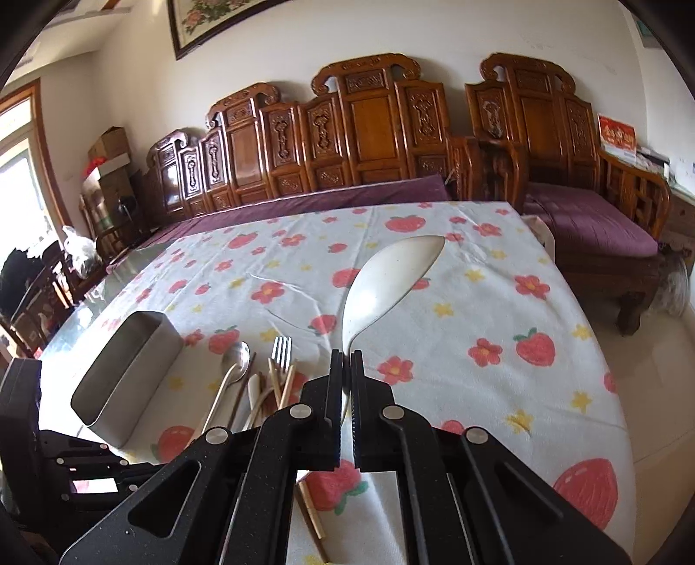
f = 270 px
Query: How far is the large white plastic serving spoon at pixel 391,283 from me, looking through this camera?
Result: Measured from the camera, the large white plastic serving spoon at pixel 391,283 is 120 mm away.
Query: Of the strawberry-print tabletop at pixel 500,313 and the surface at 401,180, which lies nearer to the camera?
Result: Of the strawberry-print tabletop at pixel 500,313 and the surface at 401,180, the camera is closer to the strawberry-print tabletop at pixel 500,313.
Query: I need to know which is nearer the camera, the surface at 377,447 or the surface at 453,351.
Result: Looking at the surface at 377,447 and the surface at 453,351, what sits nearer the lens is the surface at 377,447.
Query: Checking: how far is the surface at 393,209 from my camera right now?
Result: The estimated depth of the surface at 393,209 from the camera is 577 mm.
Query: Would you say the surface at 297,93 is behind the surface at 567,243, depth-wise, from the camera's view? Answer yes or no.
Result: yes
